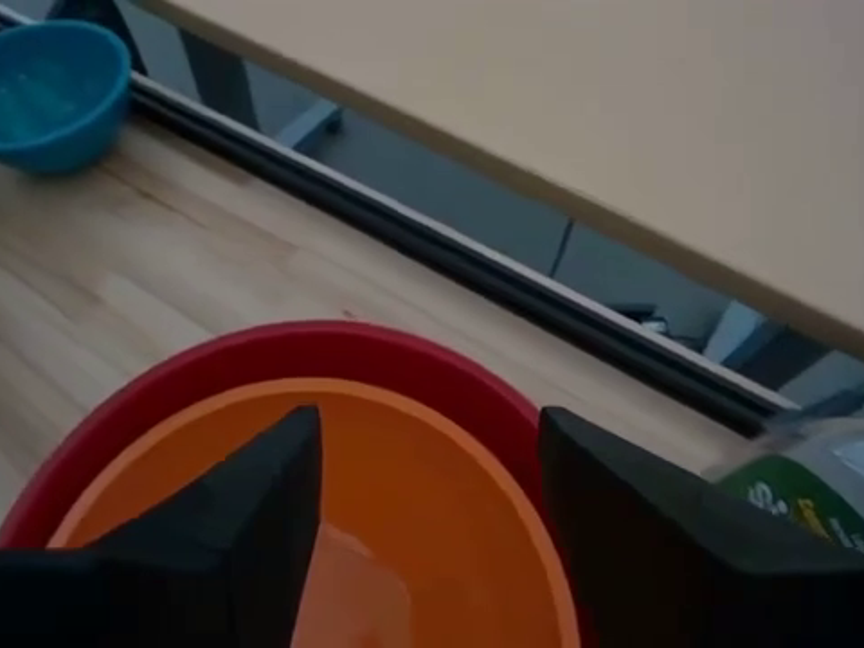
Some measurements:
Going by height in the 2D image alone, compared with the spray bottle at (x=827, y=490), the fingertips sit higher.
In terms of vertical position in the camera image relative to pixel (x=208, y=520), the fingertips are further up.
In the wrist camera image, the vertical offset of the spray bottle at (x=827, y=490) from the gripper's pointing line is 8.3 centimetres down.
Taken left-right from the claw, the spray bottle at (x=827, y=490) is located 16.5 centimetres right.
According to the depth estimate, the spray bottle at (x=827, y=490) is 22.5 centimetres from the camera.
